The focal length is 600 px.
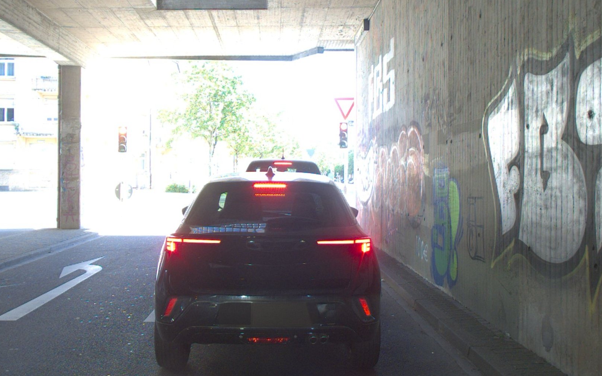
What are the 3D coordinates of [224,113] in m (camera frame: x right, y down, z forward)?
(-7.31, -6.84, 56.98)

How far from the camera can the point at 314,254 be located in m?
4.31

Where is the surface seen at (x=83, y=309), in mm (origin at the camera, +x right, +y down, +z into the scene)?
(-2469, 1313, 6812)

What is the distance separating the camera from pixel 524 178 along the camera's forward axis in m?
5.37

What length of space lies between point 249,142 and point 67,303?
63669mm

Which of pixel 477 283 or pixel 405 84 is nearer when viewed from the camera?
pixel 477 283

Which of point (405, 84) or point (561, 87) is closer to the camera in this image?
point (561, 87)

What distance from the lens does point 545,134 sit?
4.92 m

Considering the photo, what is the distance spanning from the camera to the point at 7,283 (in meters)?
8.30

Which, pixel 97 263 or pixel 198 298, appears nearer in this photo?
pixel 198 298

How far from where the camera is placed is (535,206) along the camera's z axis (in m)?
5.13

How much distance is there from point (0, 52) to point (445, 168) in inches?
556

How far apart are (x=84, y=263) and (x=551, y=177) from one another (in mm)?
7941

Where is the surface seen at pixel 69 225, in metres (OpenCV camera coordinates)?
(-5.91, 0.91, 15.26)

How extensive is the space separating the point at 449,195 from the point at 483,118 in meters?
1.48

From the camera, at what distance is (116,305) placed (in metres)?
7.01

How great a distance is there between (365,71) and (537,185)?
9.75 metres

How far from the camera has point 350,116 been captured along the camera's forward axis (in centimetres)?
1934

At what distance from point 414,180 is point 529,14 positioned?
4.47m

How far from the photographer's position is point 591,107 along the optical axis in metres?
4.22

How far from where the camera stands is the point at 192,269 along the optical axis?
14.0 feet

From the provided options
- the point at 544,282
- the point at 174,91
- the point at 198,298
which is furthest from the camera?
the point at 174,91

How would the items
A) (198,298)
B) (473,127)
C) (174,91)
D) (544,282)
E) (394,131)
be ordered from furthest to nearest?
(174,91) > (394,131) > (473,127) > (544,282) > (198,298)
